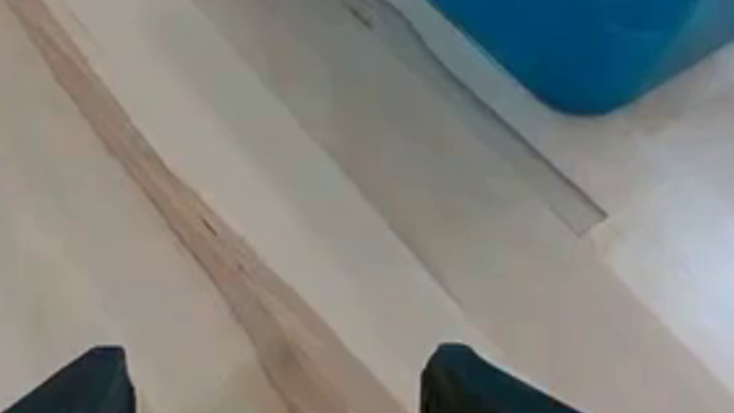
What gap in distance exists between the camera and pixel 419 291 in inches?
9.77

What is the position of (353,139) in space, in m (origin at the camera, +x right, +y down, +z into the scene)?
(-0.005, -0.021, 0.274)

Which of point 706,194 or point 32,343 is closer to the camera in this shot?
point 32,343

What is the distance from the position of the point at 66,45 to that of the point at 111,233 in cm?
7.8

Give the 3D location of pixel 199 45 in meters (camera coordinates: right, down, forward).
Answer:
(-0.057, -0.055, 0.288)

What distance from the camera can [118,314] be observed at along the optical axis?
0.232 m

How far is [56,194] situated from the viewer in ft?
0.819

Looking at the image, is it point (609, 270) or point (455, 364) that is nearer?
point (455, 364)

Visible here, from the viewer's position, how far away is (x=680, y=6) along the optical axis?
0.776 ft

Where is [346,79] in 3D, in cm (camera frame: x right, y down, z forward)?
(-0.8, -4.2, 28.7)

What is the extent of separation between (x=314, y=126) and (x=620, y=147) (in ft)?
0.312

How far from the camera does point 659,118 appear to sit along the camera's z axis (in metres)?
0.292

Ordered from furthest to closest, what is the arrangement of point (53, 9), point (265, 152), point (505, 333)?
point (53, 9) → point (265, 152) → point (505, 333)

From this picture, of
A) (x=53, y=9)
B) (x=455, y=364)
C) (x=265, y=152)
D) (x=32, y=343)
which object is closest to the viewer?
(x=455, y=364)

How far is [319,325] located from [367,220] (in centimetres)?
3.8

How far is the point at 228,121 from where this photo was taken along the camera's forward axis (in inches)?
10.70

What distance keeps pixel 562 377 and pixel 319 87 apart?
117 millimetres

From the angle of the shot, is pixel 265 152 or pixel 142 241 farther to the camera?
pixel 265 152

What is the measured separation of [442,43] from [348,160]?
0.196 ft

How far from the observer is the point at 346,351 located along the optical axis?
23.5 centimetres

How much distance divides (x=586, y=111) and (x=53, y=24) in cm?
17.9

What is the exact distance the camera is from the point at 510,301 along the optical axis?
25.0cm

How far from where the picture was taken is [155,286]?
238mm
